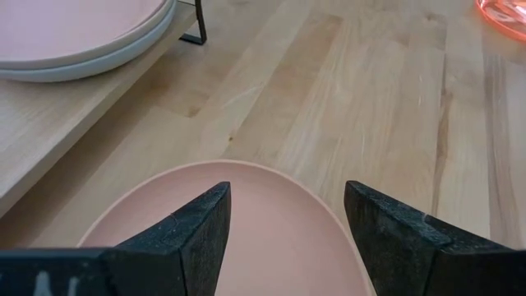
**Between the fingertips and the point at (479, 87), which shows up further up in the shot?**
The point at (479, 87) is further up in the shot.

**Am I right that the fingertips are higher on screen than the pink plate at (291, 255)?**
Yes.

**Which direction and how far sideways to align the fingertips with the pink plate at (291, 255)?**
0.9 cm right, roughly.

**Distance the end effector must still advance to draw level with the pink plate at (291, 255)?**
6.3 cm.

